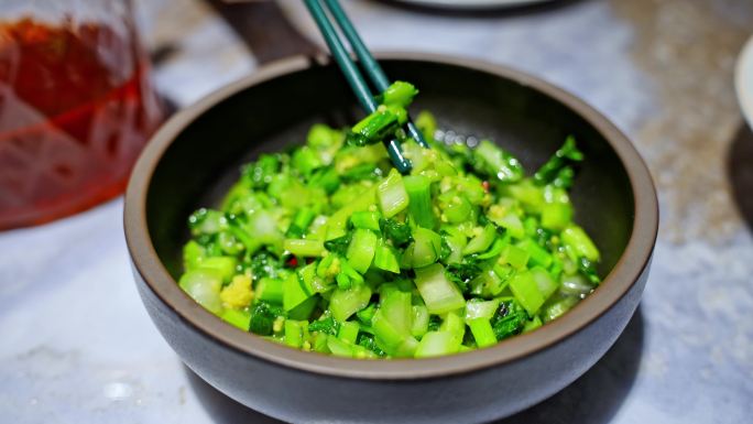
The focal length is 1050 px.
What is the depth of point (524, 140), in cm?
40.3
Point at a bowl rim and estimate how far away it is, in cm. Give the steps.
Position in the image: (392, 369)
Endpoints: (128, 246), (652, 246)
Size in the image = 652 - 128 = 524 px
True size ≈ 15.1 cm
Distance = focal length × true size / size in the image = 1050 × 15.1 / 524 = 30.3 cm
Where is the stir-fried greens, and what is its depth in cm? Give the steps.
Position in the image: (391, 245)
Endpoints: (186, 251), (589, 238)
Size in the image = √((589 - 186)² + (251 - 238)²) = 403 px
True size ≈ 13.1 cm
Distance = focal length × true size / size in the image = 1050 × 13.1 / 403 = 34.1 cm
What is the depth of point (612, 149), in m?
0.35
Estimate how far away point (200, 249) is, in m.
0.37
